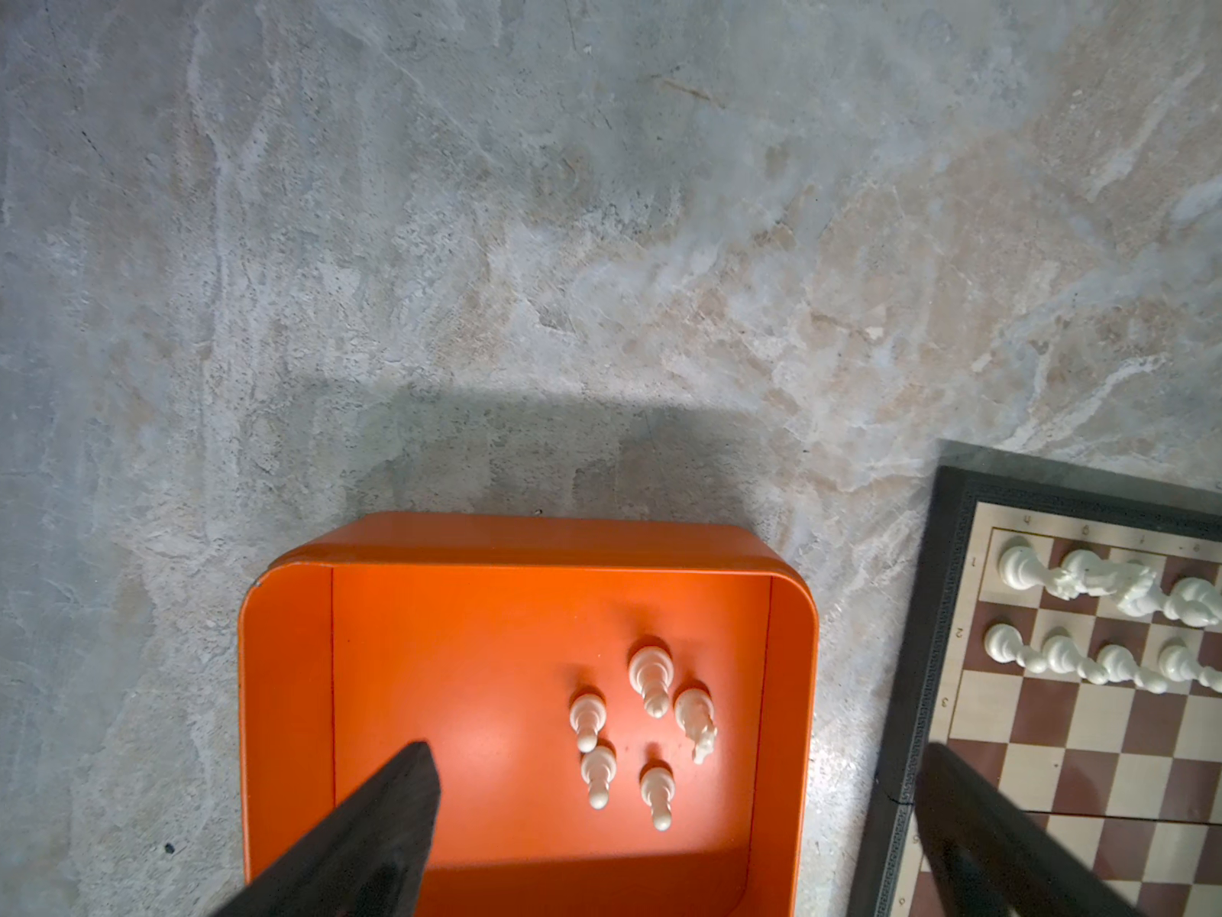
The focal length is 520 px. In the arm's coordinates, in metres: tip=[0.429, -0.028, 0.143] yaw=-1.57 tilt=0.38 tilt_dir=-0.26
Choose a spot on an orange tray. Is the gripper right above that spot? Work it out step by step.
Orange tray: pixel (438, 628)
Spot straight below the gripper: (638, 567)
Gap right in the picture ≈ -0.083 m
Gap up in the picture ≈ -0.022 m
Picture right, in the arm's axes = (cos(yaw), sin(yaw)) = (cos(-1.57), sin(-1.57)) = (0.001, -1.000)
Picture up, in the arm's axes = (-sin(yaw), cos(yaw)) = (1.000, 0.001)
Move = gap right * picture right + gap up * picture up = -0.083 * (0.001, -1.000) + (-0.022) * (1.000, 0.001) = (-0.022, 0.083) m
Target = tip + move = (0.429, -0.028) + (-0.022, 0.083) = (0.407, 0.055) m
Length of the move = sqrt((-0.022)^2 + 0.083^2) = 0.086 m
Lined up (within 0.02 m)? 0.086 >= 0.02, so no
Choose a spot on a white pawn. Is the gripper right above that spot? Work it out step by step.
White pawn: pixel (1008, 647)
Spot straight below the gripper: (638, 567)
Gap right in the picture ≈ 0.162 m
Gap up in the picture ≈ -0.033 m
Picture right, in the arm's axes = (cos(yaw), sin(yaw)) = (cos(-1.57), sin(-1.57)) = (0.001, -1.000)
Picture up, in the arm's axes = (-sin(yaw), cos(yaw)) = (1.000, 0.001)
Move = gap right * picture right + gap up * picture up = 0.162 * (0.001, -1.000) + (-0.033) * (1.000, 0.001) = (-0.033, -0.162) m
Target = tip + move = (0.429, -0.028) + (-0.033, -0.162) = (0.396, -0.190) m
Length of the move = sqrt((-0.033)^2 + (-0.162)^2) = 0.165 m
Lined up (within 0.02 m)? 0.165 >= 0.02, so no
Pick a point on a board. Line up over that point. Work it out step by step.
Board: pixel (1212, 800)
Spot straight below the gripper: (638, 567)
Gap right in the picture ≈ 0.292 m
Gap up in the picture ≈ -0.120 m
Picture right, in the arm's axes = (cos(yaw), sin(yaw)) = (cos(-1.57), sin(-1.57)) = (0.001, -1.000)
Picture up, in the arm's axes = (-sin(yaw), cos(yaw)) = (1.000, 0.001)
Move = gap right * picture right + gap up * picture up = 0.292 * (0.001, -1.000) + (-0.120) * (1.000, 0.001) = (-0.120, -0.292) m
Target = tip + move = (0.429, -0.028) + (-0.120, -0.292) = (0.309, -0.320) m
Length of the move = sqrt((-0.120)^2 + (-0.292)^2) = 0.316 m
Already lined up (within 0.02 m)? 0.316 >= 0.02, so no
